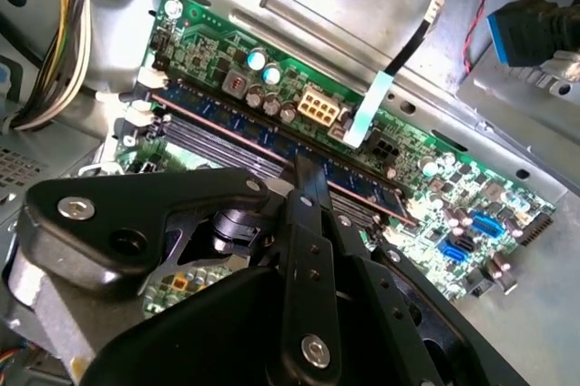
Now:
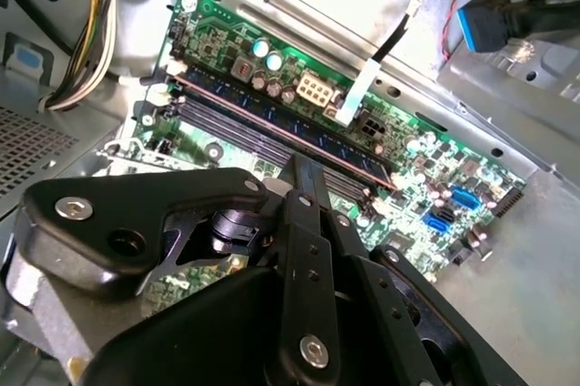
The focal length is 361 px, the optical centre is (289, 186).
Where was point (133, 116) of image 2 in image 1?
[114, 135]
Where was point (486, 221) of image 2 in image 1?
[509, 249]
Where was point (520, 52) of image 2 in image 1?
[571, 68]
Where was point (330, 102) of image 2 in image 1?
[336, 121]
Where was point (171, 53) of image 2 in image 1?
[154, 65]
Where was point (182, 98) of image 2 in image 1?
[167, 117]
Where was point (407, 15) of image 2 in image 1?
[425, 21]
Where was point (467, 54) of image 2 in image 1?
[494, 66]
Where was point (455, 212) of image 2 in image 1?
[475, 239]
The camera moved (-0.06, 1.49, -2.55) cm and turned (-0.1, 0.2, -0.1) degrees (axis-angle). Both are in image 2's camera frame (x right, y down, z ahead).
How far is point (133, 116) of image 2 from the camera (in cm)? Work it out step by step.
Same point in image 1: (114, 135)
Lens distortion: small
Without the rotation = (114, 135) rotated by (0.1, -0.2, 0.1) degrees = (112, 134)
Shift in x = 112 − 133 = -21 px
Pixels from centre = 112 − 289 = -177 px
Depth = (focal length × move right − pixels from centre × move ahead) / shift = (361 × (-0.06) − (-177) × (-2.55)) / (-21) = (-21.66 − 451.35) / (-21) = -473.01 / (-21) = 22.5 cm
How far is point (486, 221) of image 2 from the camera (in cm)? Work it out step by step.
Same point in image 1: (509, 249)
Lens distortion: small
Without the rotation = (509, 249) rotated by (0.1, -0.2, 0.1) degrees = (507, 249)
Shift in y = 249 − 221 = 28 px
Pixels from centre = 249 − 186 = 63 px
Depth = (focal length × move down − pixels from centre × move ahead) / shift = (361 × 1.49 − 63 × (-2.55)) / 28 = (537.89 − (-160.65)) / 28 = 698.54 / 28 = 24.9 cm
